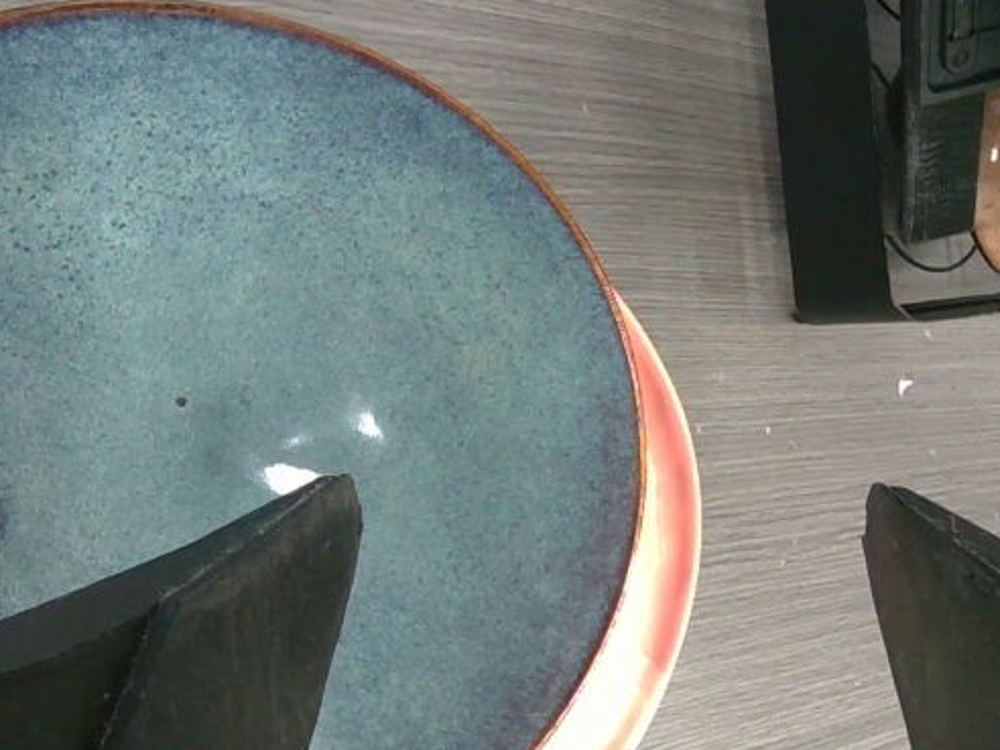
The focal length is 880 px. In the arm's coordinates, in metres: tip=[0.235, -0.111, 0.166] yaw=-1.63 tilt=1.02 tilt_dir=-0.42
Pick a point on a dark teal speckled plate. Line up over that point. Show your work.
Dark teal speckled plate: at (202, 273)
Spot straight below the gripper: (426, 471)
Gap right in the image ≈ -0.055 m
Gap up in the image ≈ 0.049 m
Image right, in the arm's axes = (cos(yaw), sin(yaw)) = (cos(-1.63), sin(-1.63)) = (-0.059, -0.998)
Image up, in the arm's axes = (-sin(yaw), cos(yaw)) = (0.998, -0.059)
Move = gap right × image right + gap up × image up = -0.055 × (-0.059, -0.998) + 0.049 × (0.998, -0.059) = (0.052, 0.052) m
Goal = tip + move = (0.235, -0.111) + (0.052, 0.052) = (0.287, -0.059) m
Length of the move = √(0.052² + 0.052²) = 0.074 m
Lined up to begin with (within 0.02 m)? 0.074 ≥ 0.02, so no
